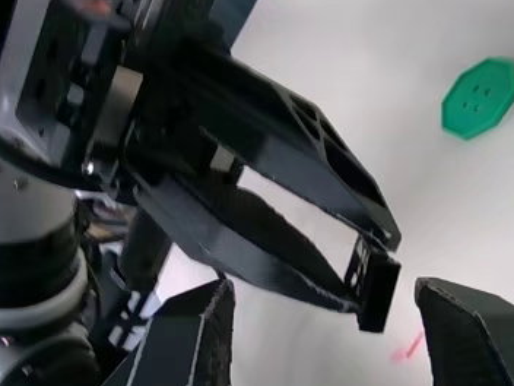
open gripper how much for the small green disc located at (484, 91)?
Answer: 45 millimetres
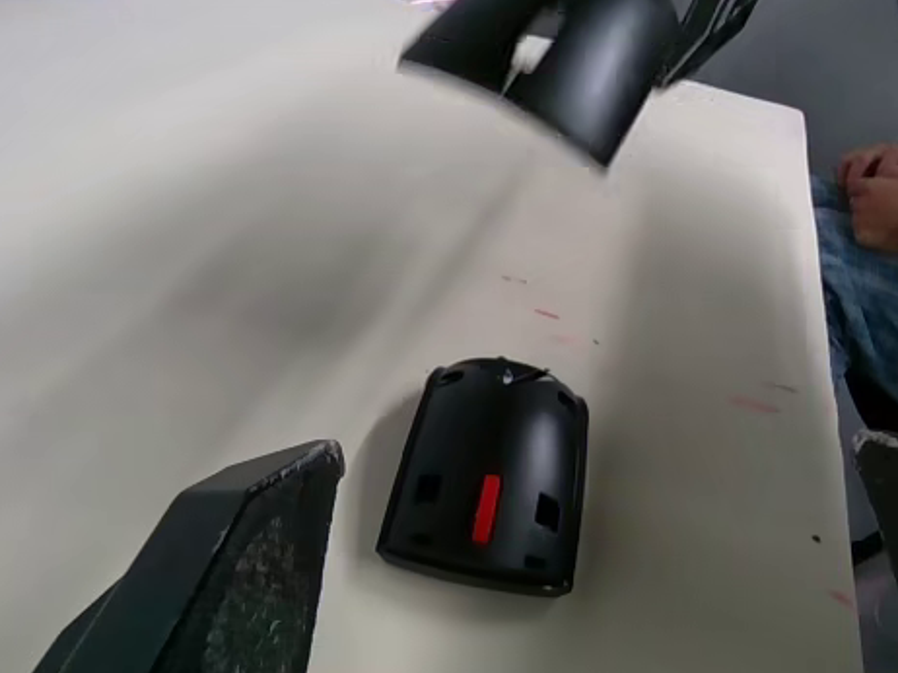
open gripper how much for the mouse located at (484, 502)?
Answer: 56 millimetres
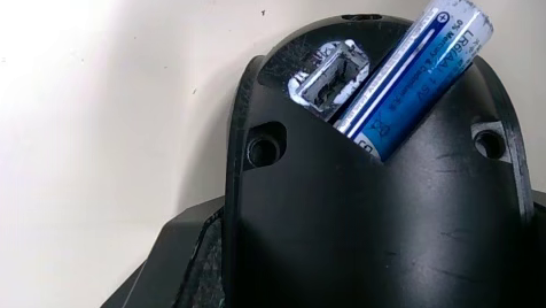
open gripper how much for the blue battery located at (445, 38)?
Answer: 12 millimetres
